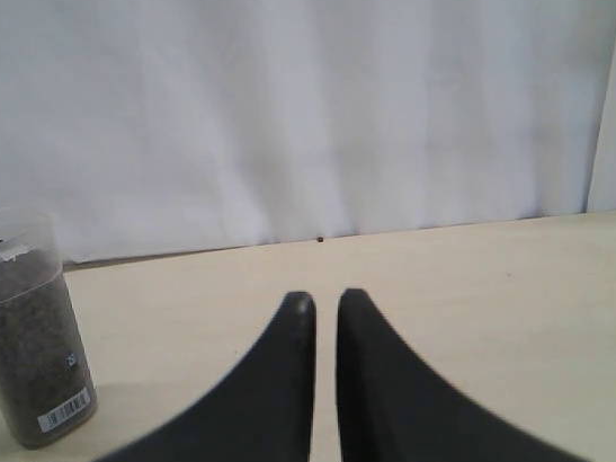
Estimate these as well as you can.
(1) Which has the lower depth value, the spot at (10, 30) or the spot at (492, 180)?
Solution: The spot at (10, 30)
(2) does the camera sit more than 130 cm from the spot at (151, 82)
Solution: No
(3) Let me know the depth of the spot at (501, 278). In cm, please.
Solution: 59.9 cm
(4) How far is the spot at (498, 70) to the spot at (151, 82) (cm)?
Solution: 40.9 cm
(5) How far is the spot at (121, 149) located from the spot at (285, 402) (cm)?
Solution: 64.7 cm
(6) Need to know if the spot at (121, 149) is further from the camera than the spot at (285, 402).
Solution: Yes
(7) Where along the depth axis is the spot at (498, 70), counting from the camera (cm)?
Solution: 65.7 cm
